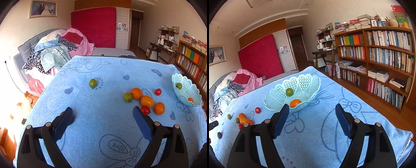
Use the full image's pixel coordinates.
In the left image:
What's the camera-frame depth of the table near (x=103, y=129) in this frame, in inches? About 6.8 inches.
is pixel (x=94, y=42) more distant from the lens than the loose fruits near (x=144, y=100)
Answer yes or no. Yes.
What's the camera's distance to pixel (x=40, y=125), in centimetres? About 15.5 centimetres.
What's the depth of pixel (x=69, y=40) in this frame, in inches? About 51.1 inches.
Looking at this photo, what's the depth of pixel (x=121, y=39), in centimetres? About 282.6 centimetres.
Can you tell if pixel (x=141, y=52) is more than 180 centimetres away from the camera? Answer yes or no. Yes.
